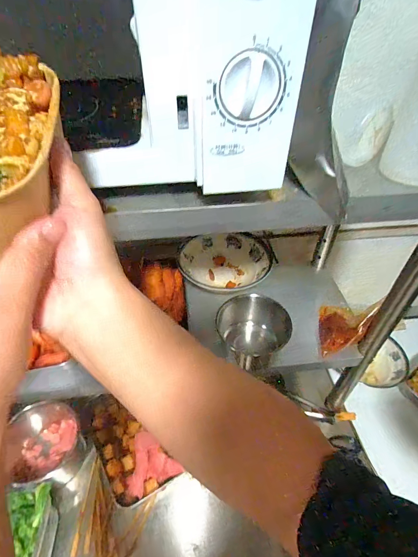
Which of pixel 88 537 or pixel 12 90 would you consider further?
pixel 88 537

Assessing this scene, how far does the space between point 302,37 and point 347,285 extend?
2.565 feet

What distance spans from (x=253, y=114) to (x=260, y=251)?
19.81 inches

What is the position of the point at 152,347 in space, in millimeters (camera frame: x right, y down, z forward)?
(-38, 47, 210)

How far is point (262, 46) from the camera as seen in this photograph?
226mm

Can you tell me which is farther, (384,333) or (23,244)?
(384,333)

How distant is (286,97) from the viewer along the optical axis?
0.251 meters

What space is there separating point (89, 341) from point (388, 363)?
976mm

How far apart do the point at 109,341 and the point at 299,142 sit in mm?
283

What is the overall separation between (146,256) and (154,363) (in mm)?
412

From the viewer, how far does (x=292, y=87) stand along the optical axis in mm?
246

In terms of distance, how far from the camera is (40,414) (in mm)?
655

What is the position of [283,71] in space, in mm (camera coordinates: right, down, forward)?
(58, -159, 238)

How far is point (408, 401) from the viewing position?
90.5cm

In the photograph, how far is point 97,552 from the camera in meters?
0.583

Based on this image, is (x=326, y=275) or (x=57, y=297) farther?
(x=326, y=275)

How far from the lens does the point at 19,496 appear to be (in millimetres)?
553

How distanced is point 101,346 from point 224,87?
213 mm

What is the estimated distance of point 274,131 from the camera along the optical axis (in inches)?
10.51

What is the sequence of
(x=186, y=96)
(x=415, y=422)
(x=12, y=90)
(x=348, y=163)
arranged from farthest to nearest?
(x=415, y=422) → (x=348, y=163) → (x=186, y=96) → (x=12, y=90)

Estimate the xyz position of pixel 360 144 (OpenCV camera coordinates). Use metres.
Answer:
(0.182, -0.161, 0.373)

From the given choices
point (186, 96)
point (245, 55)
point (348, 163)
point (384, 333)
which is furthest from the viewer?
point (384, 333)

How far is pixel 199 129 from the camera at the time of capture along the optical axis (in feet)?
0.929
